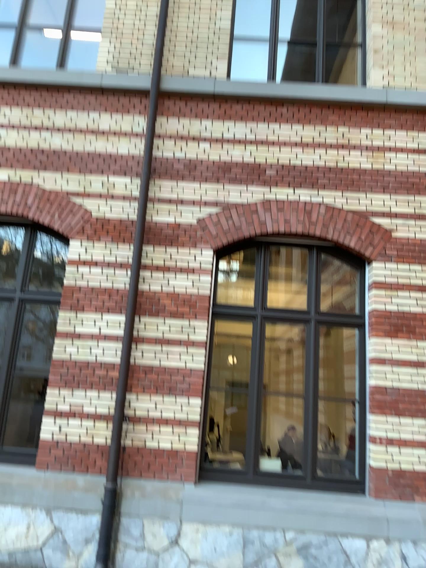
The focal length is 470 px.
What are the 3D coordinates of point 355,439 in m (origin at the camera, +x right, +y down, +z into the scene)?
(1.45, 1.64, 4.77)

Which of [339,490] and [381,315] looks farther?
[381,315]

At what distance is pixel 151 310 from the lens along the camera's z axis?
16.0ft

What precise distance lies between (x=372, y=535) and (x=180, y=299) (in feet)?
9.35

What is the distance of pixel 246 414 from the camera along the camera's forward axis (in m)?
4.91

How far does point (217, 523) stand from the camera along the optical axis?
4328 millimetres

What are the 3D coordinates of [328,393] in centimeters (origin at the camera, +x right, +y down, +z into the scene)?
(123, 121, 498)

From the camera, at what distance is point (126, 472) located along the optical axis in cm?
448

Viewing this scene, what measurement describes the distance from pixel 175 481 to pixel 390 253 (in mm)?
3166

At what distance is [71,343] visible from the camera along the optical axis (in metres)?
4.82

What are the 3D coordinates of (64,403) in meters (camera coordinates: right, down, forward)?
(-1.48, 1.26, 4.70)

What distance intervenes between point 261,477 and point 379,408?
1347 millimetres

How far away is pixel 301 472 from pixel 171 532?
4.53 ft

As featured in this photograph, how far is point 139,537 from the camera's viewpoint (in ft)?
14.0

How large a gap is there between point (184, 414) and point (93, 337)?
1217mm

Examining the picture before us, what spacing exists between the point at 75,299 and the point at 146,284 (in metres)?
0.76

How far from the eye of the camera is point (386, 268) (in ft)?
16.3

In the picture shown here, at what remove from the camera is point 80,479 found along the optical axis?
4457 millimetres

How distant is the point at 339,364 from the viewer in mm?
4980
